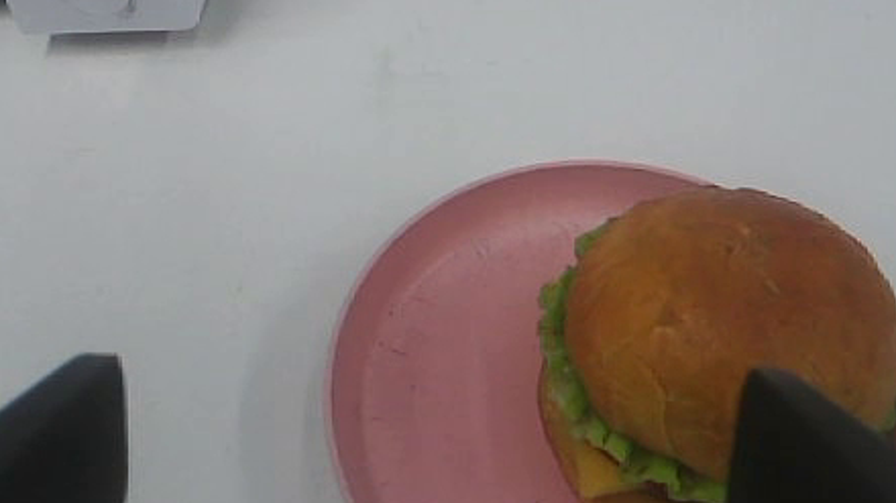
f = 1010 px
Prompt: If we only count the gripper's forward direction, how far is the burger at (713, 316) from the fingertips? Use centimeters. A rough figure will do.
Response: 16 cm

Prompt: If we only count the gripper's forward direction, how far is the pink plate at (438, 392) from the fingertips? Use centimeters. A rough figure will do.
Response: 22 cm

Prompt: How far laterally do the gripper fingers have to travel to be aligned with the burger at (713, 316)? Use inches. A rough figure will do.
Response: right: 3 in

